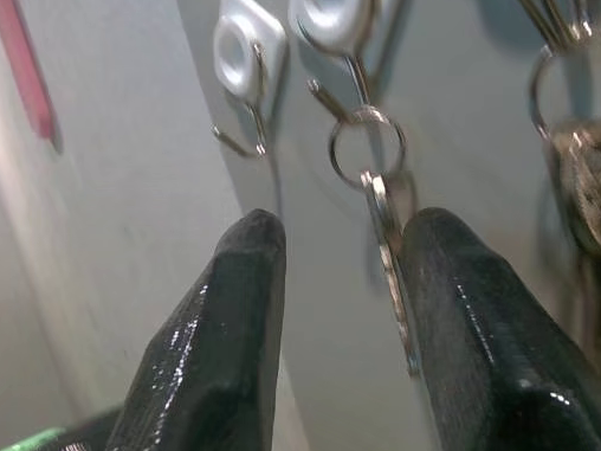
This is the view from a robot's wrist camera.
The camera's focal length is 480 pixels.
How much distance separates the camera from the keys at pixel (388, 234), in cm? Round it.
14 centimetres

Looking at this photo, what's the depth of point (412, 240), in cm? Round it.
10 centimetres

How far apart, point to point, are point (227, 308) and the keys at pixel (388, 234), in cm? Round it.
9 centimetres

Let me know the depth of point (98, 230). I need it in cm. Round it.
54 centimetres

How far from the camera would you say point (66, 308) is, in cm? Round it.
97 centimetres

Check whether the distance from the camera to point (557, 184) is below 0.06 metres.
Nope

